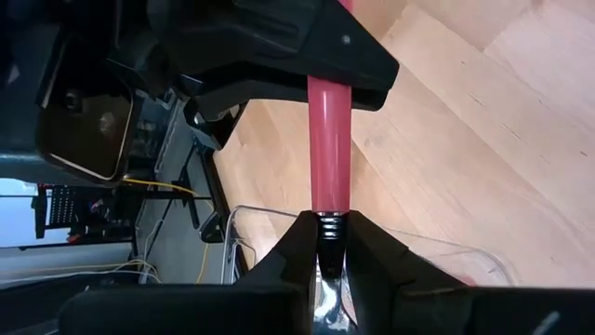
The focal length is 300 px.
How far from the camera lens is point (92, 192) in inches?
78.97

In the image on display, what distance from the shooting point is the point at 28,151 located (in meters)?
0.085

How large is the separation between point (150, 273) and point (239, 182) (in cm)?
407.3

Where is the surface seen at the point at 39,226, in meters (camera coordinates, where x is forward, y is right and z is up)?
(1.999, -1.751, -0.378)

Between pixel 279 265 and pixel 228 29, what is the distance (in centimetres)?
7.3

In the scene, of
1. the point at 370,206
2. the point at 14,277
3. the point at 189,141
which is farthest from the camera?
the point at 14,277

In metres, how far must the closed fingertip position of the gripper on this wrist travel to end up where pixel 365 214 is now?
0.221

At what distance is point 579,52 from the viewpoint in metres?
0.196

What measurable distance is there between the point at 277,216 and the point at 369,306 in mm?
370

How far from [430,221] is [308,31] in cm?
21.9

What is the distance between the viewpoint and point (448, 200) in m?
0.254

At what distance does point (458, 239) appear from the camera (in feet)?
0.805

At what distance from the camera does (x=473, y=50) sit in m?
0.247

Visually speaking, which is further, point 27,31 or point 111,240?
point 111,240

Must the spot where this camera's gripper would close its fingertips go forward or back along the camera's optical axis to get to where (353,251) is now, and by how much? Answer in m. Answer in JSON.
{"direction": "back", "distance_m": 0.022}

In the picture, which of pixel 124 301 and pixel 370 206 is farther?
pixel 370 206

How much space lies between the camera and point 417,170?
27.8 centimetres

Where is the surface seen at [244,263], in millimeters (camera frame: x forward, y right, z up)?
(502, -92, -156)

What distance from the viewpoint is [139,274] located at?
157.24 inches

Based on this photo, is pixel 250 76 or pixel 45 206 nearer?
pixel 250 76

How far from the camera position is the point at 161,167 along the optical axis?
3940 mm

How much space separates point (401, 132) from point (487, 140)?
78 mm

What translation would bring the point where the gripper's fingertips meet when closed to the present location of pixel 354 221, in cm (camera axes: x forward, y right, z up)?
(-1.4, 0.7, 0.3)

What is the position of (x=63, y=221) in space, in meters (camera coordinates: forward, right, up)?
(2.062, -1.639, -0.352)

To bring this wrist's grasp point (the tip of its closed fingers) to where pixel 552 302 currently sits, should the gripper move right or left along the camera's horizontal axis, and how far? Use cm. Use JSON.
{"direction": "right", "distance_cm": 1.9}

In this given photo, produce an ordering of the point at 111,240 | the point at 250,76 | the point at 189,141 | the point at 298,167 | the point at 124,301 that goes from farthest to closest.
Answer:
the point at 111,240 > the point at 189,141 > the point at 298,167 > the point at 250,76 > the point at 124,301

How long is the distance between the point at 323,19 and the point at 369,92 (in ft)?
0.101
